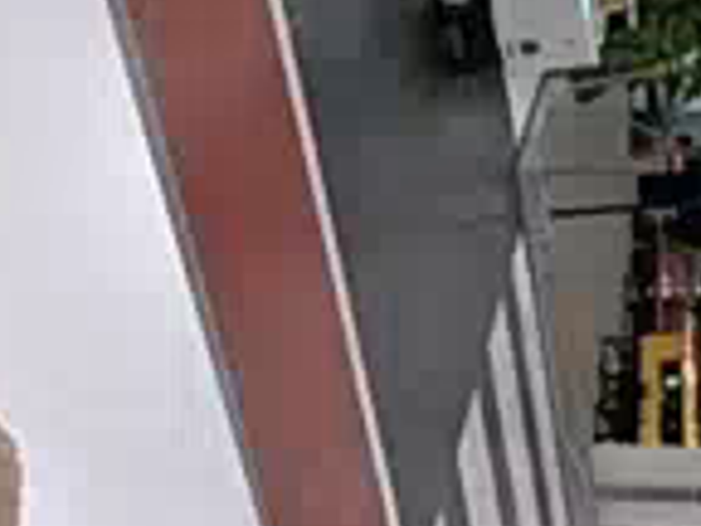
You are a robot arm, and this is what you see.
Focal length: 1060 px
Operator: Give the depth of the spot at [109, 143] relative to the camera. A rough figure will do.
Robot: Around 54 cm
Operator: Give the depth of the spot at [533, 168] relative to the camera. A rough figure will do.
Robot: Around 691 cm
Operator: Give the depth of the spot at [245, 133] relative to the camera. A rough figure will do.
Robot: Around 277 cm
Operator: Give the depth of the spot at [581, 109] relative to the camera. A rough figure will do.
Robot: Around 888 cm
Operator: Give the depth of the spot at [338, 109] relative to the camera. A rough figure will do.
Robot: Around 356 cm
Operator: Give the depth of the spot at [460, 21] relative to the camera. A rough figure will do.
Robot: Around 517 cm
